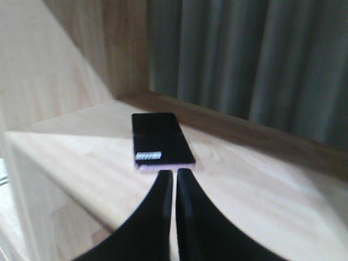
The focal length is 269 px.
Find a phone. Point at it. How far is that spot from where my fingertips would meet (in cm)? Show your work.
Where the fingertips would meet: at (173, 190), depth ≈ 12.0 cm
Phone: at (160, 139), depth ≈ 40.2 cm
Ahead = object depth - fingertip depth = 40.2 - 12.0 = 28.2 cm
Right of the fingertips ≈ -1.9 cm
Down from the fingertips ≈ -0.6 cm
Total distance = √(ahead² + right² + down²) = √(28.2² + (-1.9)² + (-0.6)²) = 28.3 cm
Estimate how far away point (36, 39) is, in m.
0.395
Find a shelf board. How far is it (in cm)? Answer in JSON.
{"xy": [244, 180], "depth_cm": 32.3}
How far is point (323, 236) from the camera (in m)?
0.246
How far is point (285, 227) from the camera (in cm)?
25.5
